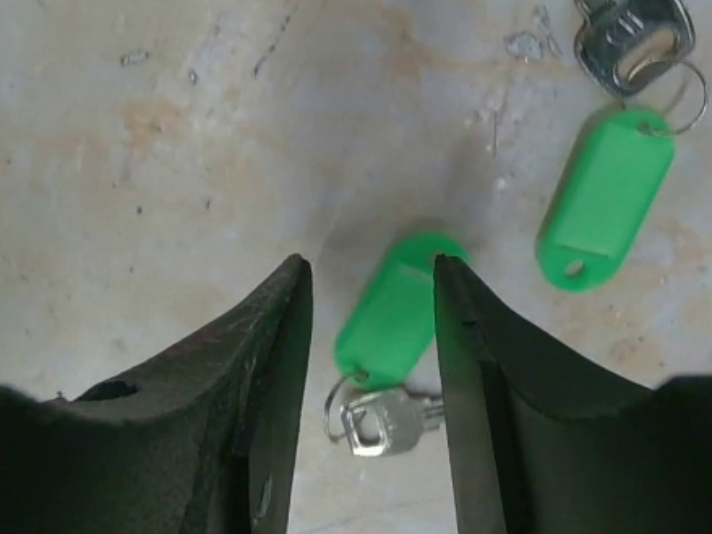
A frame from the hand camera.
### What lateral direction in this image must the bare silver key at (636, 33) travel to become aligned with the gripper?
left

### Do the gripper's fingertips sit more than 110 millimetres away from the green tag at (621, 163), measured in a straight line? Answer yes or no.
No

